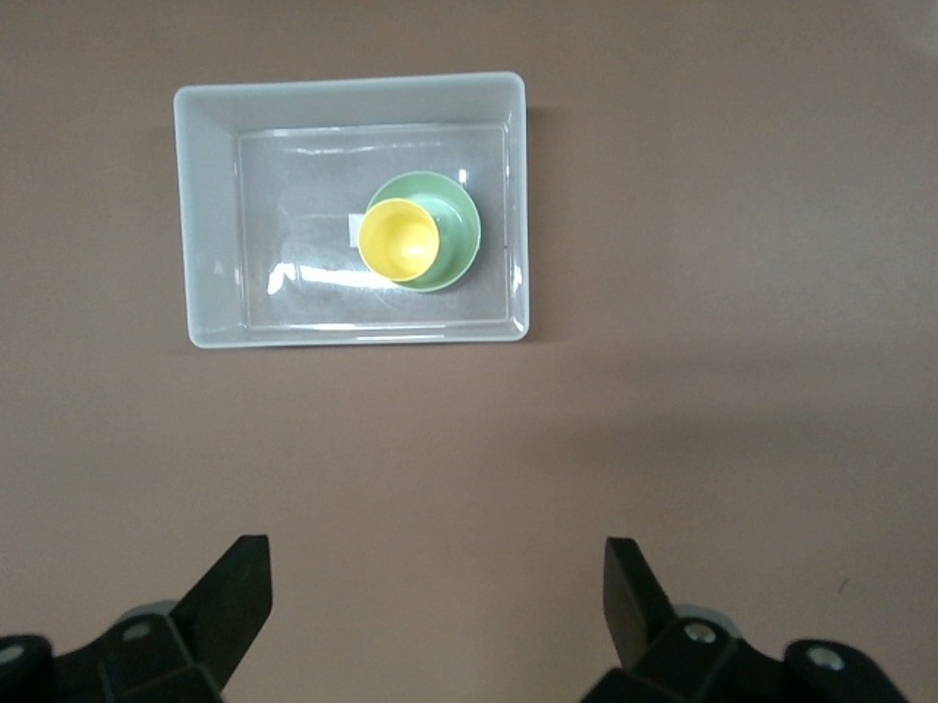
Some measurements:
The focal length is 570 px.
What distance lies between the cup and the tips of the gripper? Answer in centimeters. 42.8 cm.
